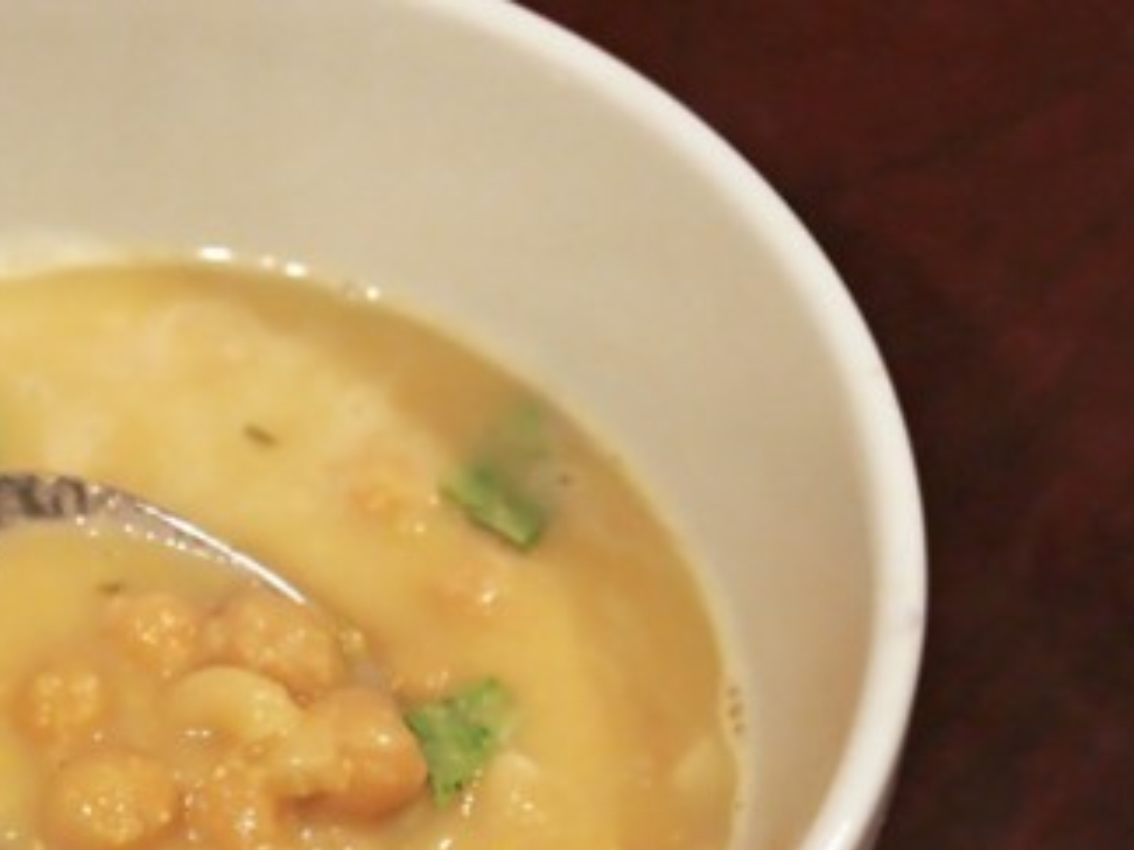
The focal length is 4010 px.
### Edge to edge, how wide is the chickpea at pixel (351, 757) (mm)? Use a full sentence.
To fit around the chickpea at pixel (351, 757), the fingers should spread 12 mm.

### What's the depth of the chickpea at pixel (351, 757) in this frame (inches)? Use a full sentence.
The range from the camera to the chickpea at pixel (351, 757) is 14 in.

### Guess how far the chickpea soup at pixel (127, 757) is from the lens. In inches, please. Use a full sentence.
The chickpea soup at pixel (127, 757) is at a depth of 14 in.

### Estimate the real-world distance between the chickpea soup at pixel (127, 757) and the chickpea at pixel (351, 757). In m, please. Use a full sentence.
The distance of the chickpea soup at pixel (127, 757) from the chickpea at pixel (351, 757) is about 0.02 m.

